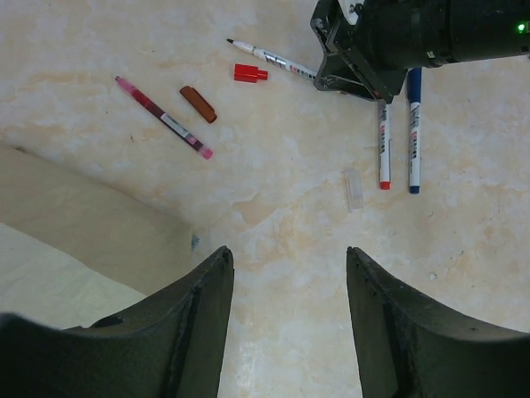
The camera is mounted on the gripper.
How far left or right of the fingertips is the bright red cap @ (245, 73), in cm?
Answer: 4.7 cm left
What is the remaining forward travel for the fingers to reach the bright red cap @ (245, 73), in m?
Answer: about 0.247 m
